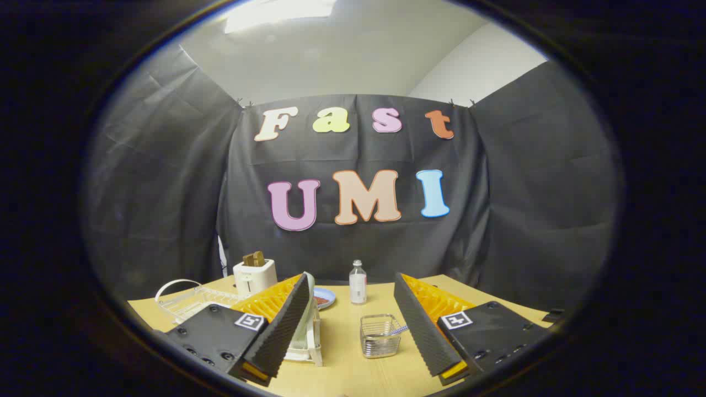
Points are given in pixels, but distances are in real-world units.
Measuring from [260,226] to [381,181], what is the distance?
771 millimetres

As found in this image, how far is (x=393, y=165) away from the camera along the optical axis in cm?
107.1

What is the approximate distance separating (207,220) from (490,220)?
1694mm

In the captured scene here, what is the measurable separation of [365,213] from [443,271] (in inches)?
24.11

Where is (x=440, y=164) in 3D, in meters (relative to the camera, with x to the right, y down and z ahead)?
(0.549, -0.318, 1.077)

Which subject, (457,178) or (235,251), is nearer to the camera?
(235,251)

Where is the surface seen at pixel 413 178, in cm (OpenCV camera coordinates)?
(34.8, -19.6, 107.0)

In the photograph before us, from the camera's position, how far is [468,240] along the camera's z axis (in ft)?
3.072

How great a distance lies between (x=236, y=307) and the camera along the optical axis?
63 millimetres

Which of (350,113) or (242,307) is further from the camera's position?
(350,113)

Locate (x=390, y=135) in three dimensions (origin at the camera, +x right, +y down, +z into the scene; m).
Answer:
(0.219, -0.537, 1.103)

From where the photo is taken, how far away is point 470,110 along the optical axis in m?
1.089

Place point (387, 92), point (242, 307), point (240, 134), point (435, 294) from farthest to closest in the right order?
1. point (387, 92)
2. point (240, 134)
3. point (435, 294)
4. point (242, 307)

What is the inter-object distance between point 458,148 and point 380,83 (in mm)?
1901

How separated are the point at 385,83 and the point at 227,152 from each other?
7.865ft

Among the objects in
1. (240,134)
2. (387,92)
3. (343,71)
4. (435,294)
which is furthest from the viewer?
(387,92)

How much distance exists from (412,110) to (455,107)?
43.0cm

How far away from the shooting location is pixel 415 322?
0.076 m

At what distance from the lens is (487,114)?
89.9cm

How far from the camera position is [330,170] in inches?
40.66

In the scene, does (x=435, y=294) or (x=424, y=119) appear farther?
(x=424, y=119)

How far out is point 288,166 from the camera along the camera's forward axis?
3.266 feet

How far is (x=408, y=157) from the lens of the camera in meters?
1.086
